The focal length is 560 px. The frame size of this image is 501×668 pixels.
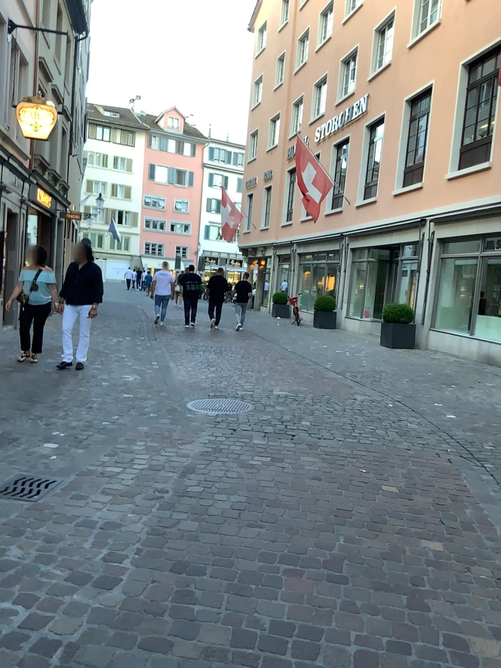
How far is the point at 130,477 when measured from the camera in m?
3.47

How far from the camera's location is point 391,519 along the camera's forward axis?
3.15m

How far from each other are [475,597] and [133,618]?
145 cm

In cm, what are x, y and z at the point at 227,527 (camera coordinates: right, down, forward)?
(-12, 103, 286)

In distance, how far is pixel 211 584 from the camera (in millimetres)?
2297

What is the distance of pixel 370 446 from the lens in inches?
181

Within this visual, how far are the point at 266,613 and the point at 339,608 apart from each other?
301 mm

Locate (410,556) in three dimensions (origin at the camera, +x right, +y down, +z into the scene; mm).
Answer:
(782, 1118, 2719)

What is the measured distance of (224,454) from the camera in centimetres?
409

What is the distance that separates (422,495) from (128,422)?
2.43 meters

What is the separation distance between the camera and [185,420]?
4945 mm

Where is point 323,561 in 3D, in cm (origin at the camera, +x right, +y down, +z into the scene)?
(34, 108, 258)

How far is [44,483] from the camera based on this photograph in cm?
327

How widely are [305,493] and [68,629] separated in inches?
69.9

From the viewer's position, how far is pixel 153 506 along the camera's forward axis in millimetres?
3051

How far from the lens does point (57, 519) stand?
2.80 meters
